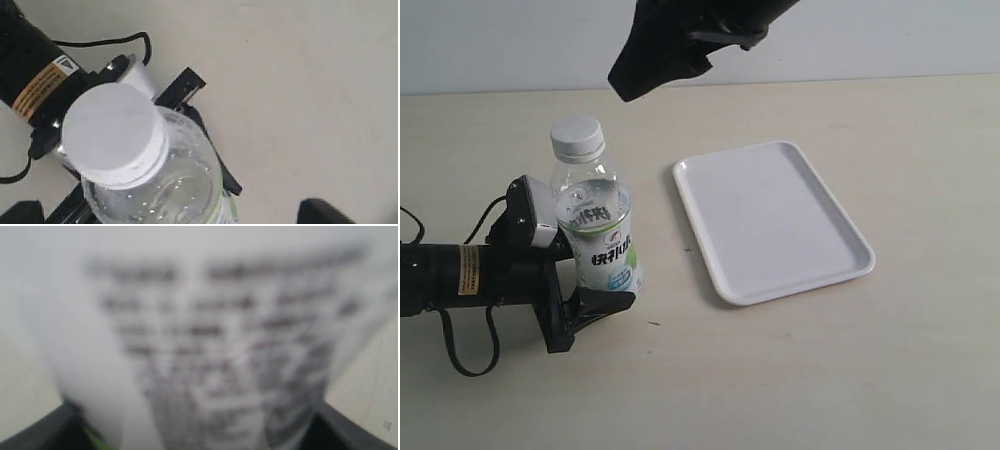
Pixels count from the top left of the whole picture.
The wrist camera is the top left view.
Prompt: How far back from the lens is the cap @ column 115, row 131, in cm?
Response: 18.2cm.

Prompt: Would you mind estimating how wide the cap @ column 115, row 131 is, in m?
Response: 0.042m.

